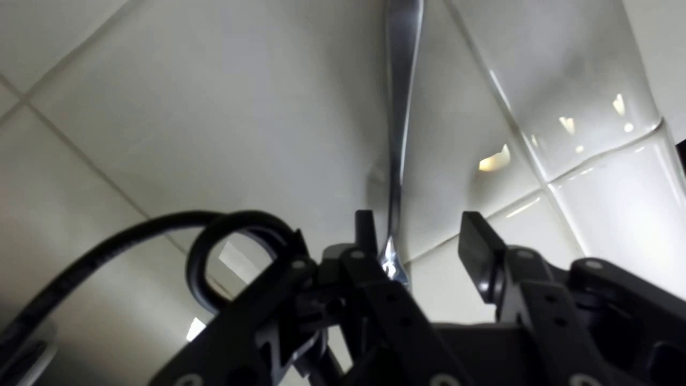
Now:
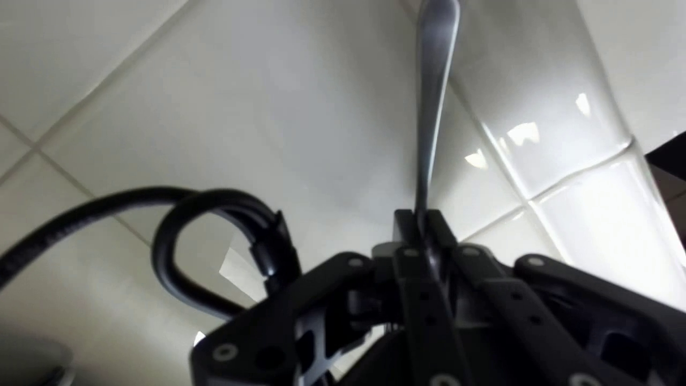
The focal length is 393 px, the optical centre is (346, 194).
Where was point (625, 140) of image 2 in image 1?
[654, 122]
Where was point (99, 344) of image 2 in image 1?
[86, 319]
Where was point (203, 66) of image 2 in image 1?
[208, 18]
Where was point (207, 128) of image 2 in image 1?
[210, 87]
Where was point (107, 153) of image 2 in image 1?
[102, 110]
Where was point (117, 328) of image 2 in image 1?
[106, 303]
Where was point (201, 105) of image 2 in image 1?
[204, 62]
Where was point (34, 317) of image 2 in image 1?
[17, 287]
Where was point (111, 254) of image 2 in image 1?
[101, 222]
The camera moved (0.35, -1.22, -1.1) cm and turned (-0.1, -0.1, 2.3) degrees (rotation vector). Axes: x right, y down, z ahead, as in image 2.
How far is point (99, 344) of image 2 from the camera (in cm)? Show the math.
Match in image 1: (86, 319)
Lens distortion: small
Without the rotation = (86, 319) rotated by (0.1, 0.1, -2.3) degrees = (92, 328)
Parallax in y = 328 - 344 = -16 px
Pixels from centre = 328 - 194 = 134 px
Depth = (focal length · move down - pixels from centre · move ahead) / parallax = (393 · (-1.22) - 134 · (-1.1)) / (-16) = (-479.46 - (-147.4)) / (-16) = -332.06 / (-16) = 20.8 cm
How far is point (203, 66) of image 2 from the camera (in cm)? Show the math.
Match in image 1: (208, 18)
Lens distortion: small
Without the rotation = (208, 18) rotated by (0.1, 0.1, -2.3) degrees = (202, 23)
Parallax in y = 23 - 66 = -43 px
Pixels from centre = 23 - 194 = -171 px
Depth = (focal length · move down - pixels from centre · move ahead) / parallax = (393 · (-1.22) - (-171) · (-1.1)) / (-43) = (-479.46 - 188.1) / (-43) = -667.56 / (-43) = 15.5 cm
